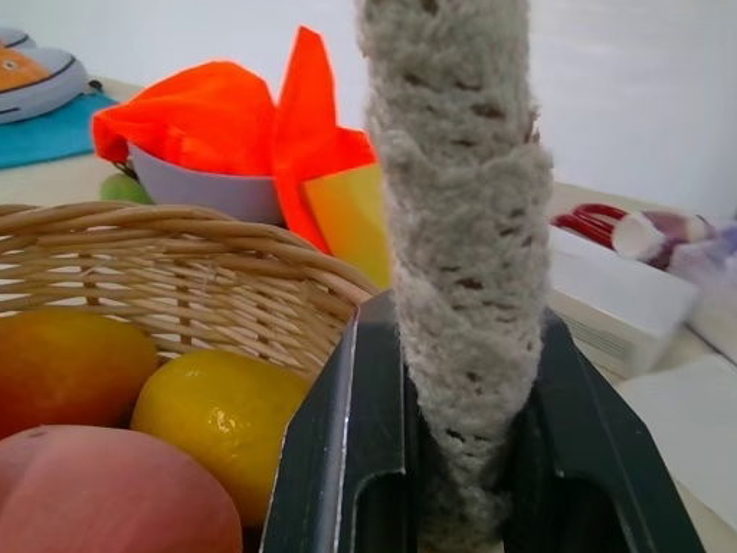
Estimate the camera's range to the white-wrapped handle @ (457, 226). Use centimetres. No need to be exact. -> 6
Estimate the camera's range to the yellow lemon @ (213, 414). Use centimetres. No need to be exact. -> 18
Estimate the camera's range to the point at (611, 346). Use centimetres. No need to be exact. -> 32
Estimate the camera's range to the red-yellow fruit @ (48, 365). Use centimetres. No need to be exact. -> 19
